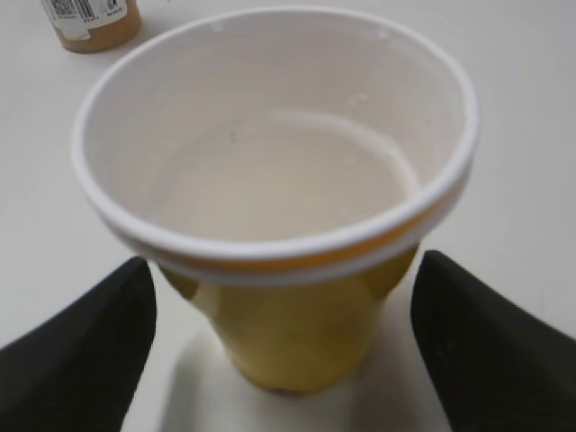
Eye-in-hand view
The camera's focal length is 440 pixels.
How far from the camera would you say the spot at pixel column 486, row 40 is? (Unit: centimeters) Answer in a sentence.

The camera sees the spot at pixel column 486, row 40 at a depth of 23.5 centimeters.

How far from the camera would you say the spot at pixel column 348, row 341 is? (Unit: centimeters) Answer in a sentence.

The camera sees the spot at pixel column 348, row 341 at a depth of 10.3 centimeters.

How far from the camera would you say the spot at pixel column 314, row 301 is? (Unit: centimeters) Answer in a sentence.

The camera sees the spot at pixel column 314, row 301 at a depth of 7.1 centimeters.

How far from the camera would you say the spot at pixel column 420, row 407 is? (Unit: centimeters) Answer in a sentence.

The camera sees the spot at pixel column 420, row 407 at a depth of 11.9 centimeters.

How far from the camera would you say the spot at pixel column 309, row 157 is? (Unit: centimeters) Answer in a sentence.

The camera sees the spot at pixel column 309, row 157 at a depth of 12.0 centimeters.

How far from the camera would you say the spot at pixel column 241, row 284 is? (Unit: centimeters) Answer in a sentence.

The camera sees the spot at pixel column 241, row 284 at a depth of 6.2 centimeters.

